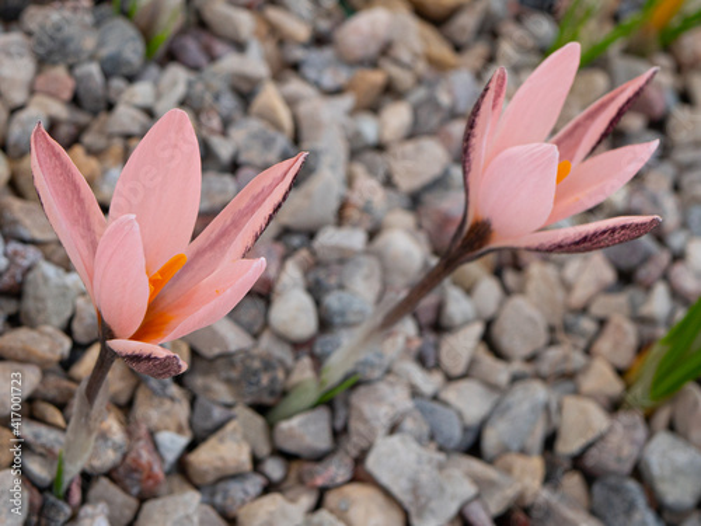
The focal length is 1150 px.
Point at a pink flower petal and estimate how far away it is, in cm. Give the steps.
Pixel: (67, 204)
Edge pixels: (37, 125), (93, 298)
Apparent size = sqrt((93 - 37)^2 + (298 - 125)^2) = 182 px
Physical size ≈ 3.4 cm
Distance from the camera = focal length * physical size / apparent size = 1150 * 3.4 / 182 = 21.5 cm
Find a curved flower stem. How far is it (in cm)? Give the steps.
Pixel: (86, 415)
Edge pixels: (60, 497), (108, 327)
Apparent size = sqrt((108 - 60)^2 + (497 - 327)^2) = 177 px
Physical size ≈ 3.6 cm
Distance from the camera = focal length * physical size / apparent size = 1150 * 3.6 / 177 = 23.4 cm
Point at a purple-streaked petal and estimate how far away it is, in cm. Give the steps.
Pixel: (586, 236)
Edge pixels: (501, 246), (661, 220)
Apparent size = sqrt((661 - 501)^2 + (246 - 220)^2) = 162 px
Physical size ≈ 3.2 cm
Distance from the camera = focal length * physical size / apparent size = 1150 * 3.2 / 162 = 22.7 cm
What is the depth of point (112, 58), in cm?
32.5
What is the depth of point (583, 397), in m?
0.34
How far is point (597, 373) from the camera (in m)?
0.34
